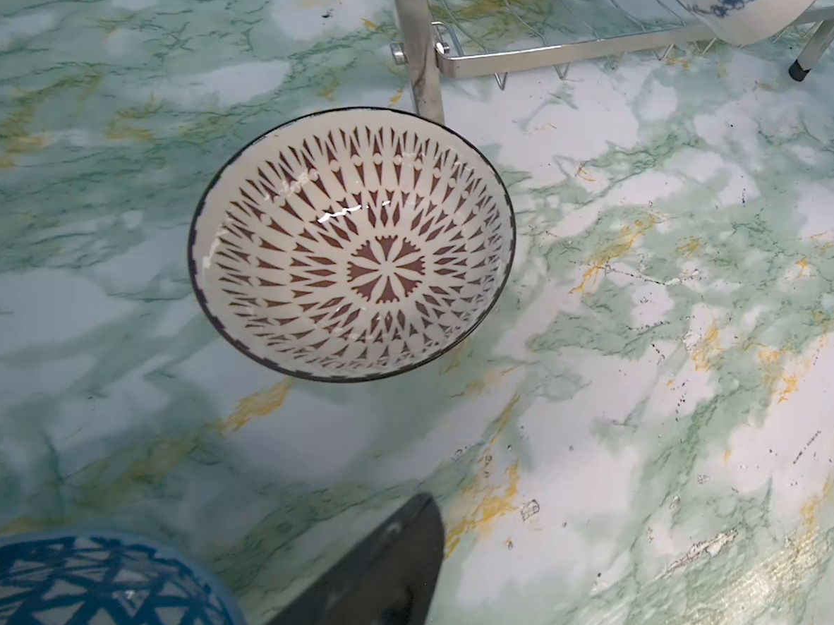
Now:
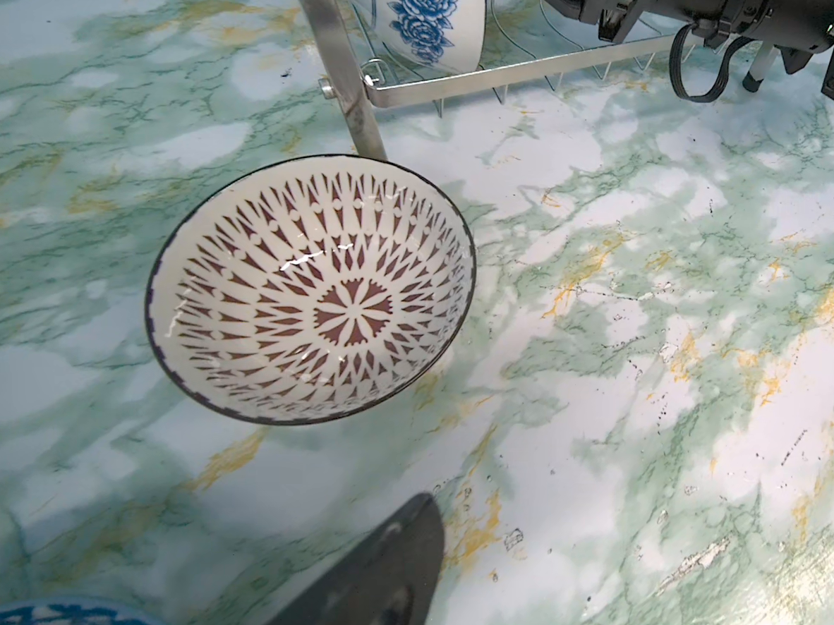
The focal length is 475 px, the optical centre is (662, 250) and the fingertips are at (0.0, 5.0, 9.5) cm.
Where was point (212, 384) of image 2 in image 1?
[251, 332]
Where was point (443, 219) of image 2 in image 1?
[484, 185]
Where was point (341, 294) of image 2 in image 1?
[375, 250]
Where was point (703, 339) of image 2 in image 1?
[726, 331]
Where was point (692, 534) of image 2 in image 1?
[702, 522]
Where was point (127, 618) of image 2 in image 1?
[165, 557]
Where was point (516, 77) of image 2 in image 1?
[579, 54]
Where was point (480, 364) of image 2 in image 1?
[506, 333]
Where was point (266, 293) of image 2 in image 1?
[302, 242]
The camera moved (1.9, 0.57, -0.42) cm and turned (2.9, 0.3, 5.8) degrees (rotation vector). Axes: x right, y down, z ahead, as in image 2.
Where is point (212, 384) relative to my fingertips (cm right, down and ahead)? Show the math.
Match in image 1: (251, 332)
Lens distortion: small
Corrected for the turn = (251, 332) rotated by (-2.9, -0.3, -5.8) degrees = (253, 400)
Shift in x = 253 − 212 = 41 px
Pixels from centre = 253 − 662 = -409 px
Depth = (focal length × move right − pixels from centre × move ahead) ÷ shift = (475 × 1.9 − (-409) × (-0.42)) ÷ 41 = (902.5 − 171.78) ÷ 41 = 730.72 ÷ 41 = 17.8 cm
Right of the camera ≈ -17.0 cm
Down from the camera ≈ 4.7 cm
From the fingertips = (right, down, depth) − fingertips = (-17.0, 4.7, 17.8) − (0.0, 5.0, 9.5) = (-17.0, -0.3, 8.3) cm
Would closing now pinch that exact spot? no
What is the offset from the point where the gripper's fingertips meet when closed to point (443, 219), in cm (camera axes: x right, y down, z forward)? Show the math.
Match in image 1: (484, 185)
Lens distortion: small
Corrected for the turn = (484, 185) rotated by (-2.9, -0.3, -5.8) degrees = (478, 228)
Shift in x = 478 − 443 = 35 px
Pixels from centre = 478 − 662 = -184 px
Depth = (focal length × move right − pixels from centre × move ahead) ÷ shift = (475 × 1.9 − (-184) × (-0.42)) ÷ 35 = (902.5 − 77.28) ÷ 35 = 825.22 ÷ 35 = 23.6 cm
Right of the camera = (x − centre x) × depth ÷ focal length = (443 − 662) × 23.6 ÷ 475 = -10.9 cm
Down from the camera = (y − centre y) × depth ÷ focal length = (219 − 250) × 23.6 ÷ 475 = -1.5 cm
From the fingertips = (right, down, depth) − fingertips = (-10.9, -1.5, 23.6) − (0.0, 5.0, 9.5) = (-10.9, -6.5, 14.1) cm
Would closing now pinch that exact spot? no
